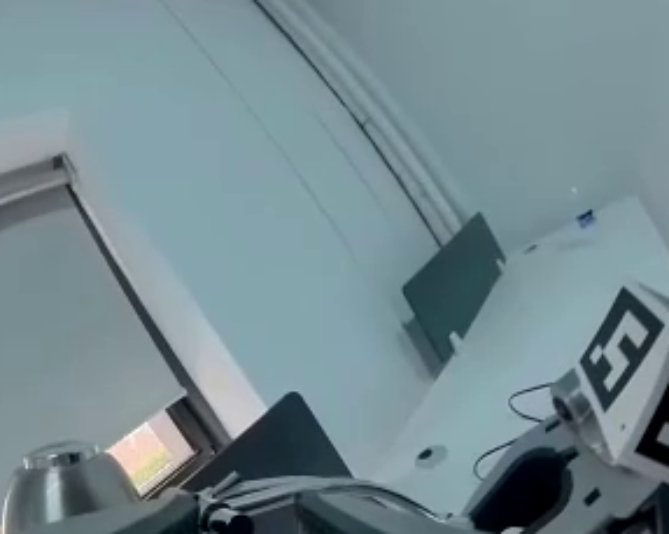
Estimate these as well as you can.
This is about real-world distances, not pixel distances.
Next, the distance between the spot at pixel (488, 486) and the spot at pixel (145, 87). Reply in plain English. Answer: Around 108.0 cm, point to point.
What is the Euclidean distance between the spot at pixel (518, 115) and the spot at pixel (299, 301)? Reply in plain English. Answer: Best guess: 125.1 cm.
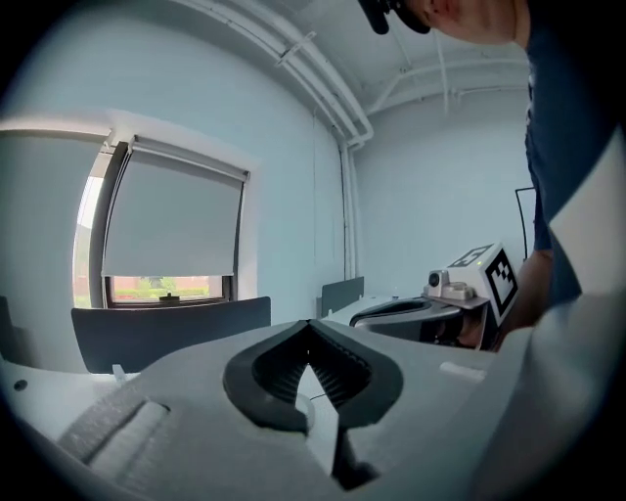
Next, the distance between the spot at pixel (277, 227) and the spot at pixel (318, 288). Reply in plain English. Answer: Around 61.3 cm, point to point.
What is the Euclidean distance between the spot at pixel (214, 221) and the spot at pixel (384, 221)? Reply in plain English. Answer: Best guess: 168.6 cm.
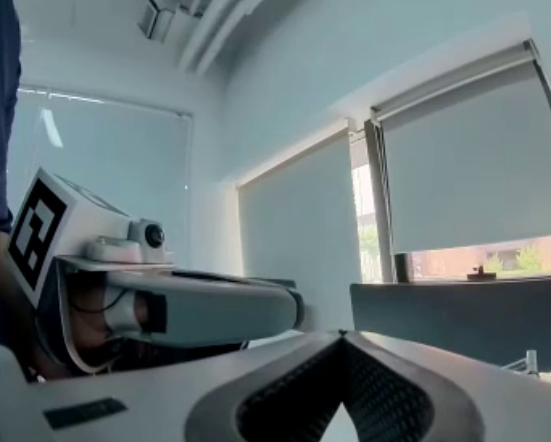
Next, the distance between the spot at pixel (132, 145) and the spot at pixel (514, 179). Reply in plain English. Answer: Around 244.2 cm, point to point.
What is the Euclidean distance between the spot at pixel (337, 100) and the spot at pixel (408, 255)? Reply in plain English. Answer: Best guess: 78.8 cm.
